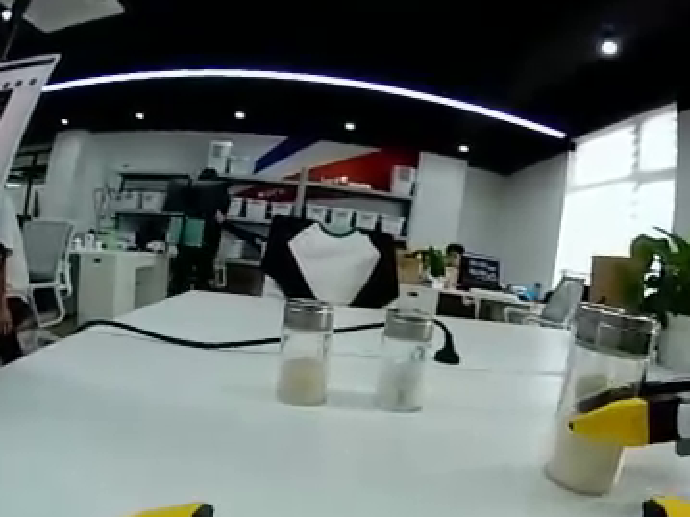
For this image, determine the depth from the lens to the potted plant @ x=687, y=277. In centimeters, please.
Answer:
64.1 centimeters
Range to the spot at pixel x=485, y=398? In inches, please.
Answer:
15.7 inches
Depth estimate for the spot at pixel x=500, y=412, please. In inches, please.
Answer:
13.9 inches
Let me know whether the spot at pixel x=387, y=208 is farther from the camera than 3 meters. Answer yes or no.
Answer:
Yes
